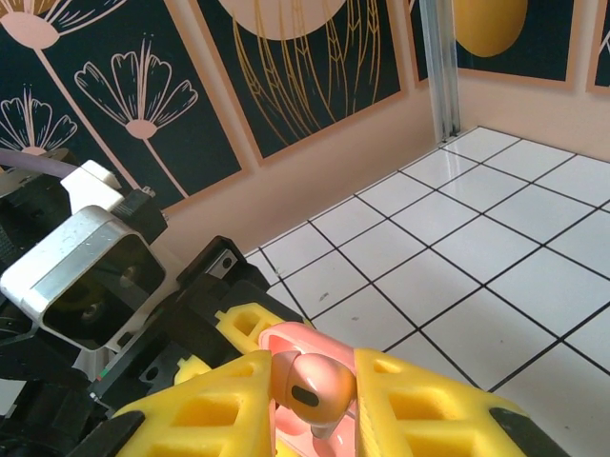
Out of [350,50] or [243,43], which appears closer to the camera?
[243,43]

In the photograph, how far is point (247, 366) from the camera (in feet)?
0.268

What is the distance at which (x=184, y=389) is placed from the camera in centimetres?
7.1

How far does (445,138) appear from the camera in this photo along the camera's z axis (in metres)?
0.819

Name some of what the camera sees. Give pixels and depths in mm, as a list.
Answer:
- wireless bluetooth earbud [307,386]: 81 mm

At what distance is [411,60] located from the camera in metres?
0.719

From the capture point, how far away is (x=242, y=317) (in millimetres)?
167

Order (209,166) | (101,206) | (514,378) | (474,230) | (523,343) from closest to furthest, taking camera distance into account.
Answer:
1. (101,206)
2. (514,378)
3. (523,343)
4. (474,230)
5. (209,166)

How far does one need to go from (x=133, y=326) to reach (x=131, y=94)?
0.478m

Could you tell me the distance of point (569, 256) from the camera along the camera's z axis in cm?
45.2

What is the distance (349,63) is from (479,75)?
9.68 inches

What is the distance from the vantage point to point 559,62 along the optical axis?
0.551 m

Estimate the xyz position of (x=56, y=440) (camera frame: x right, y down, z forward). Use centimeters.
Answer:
(-22.1, 18.6, 33.2)

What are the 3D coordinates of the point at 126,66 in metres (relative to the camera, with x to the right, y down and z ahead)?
(-0.255, -0.237, 0.532)

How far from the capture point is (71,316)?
12.6 cm

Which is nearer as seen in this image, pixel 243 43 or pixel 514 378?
pixel 514 378

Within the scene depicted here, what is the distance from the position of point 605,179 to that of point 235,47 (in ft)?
1.900

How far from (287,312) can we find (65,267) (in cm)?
8.7
